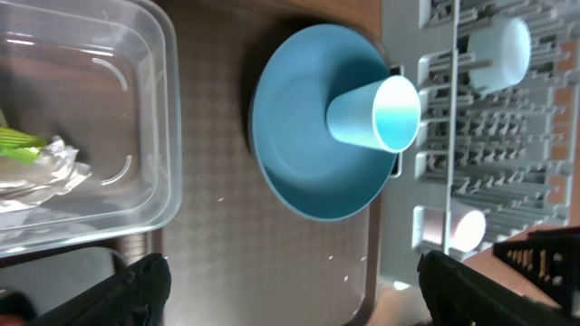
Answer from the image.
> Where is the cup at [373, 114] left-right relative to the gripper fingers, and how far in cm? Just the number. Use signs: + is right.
7.8
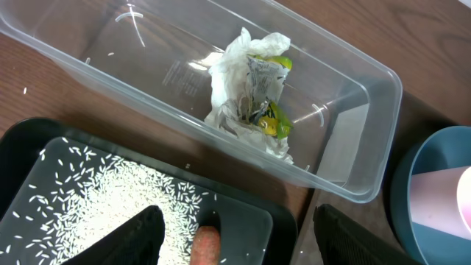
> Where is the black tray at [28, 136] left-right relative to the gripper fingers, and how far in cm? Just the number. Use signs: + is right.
-18.7
